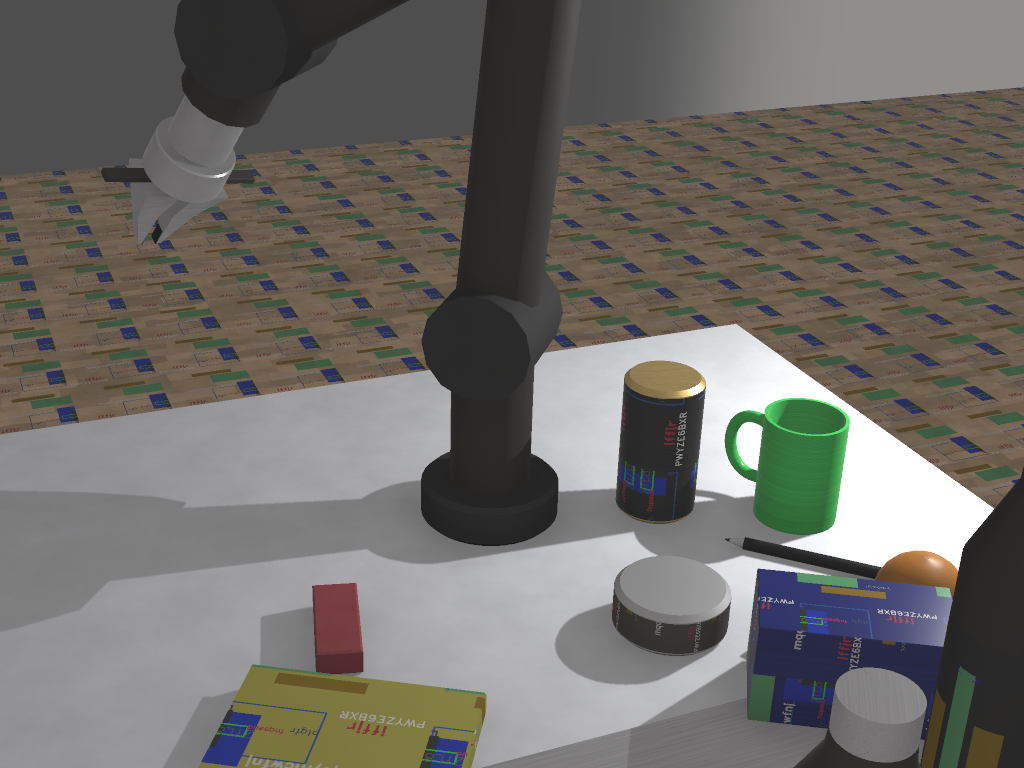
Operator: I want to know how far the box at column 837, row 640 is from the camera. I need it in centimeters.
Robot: 90.2 centimetres
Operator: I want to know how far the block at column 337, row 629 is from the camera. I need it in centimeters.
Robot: 98.8 centimetres
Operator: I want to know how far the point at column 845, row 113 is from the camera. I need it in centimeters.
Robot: 599.1 centimetres
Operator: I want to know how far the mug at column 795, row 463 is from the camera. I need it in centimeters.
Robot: 113.1 centimetres
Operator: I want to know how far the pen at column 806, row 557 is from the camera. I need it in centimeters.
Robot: 111.2 centimetres
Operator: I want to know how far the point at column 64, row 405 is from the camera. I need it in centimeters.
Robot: 332.8 centimetres
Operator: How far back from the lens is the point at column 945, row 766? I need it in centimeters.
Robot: 81.4 centimetres
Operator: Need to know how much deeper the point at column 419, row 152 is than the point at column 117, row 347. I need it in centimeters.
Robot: 165.3 centimetres
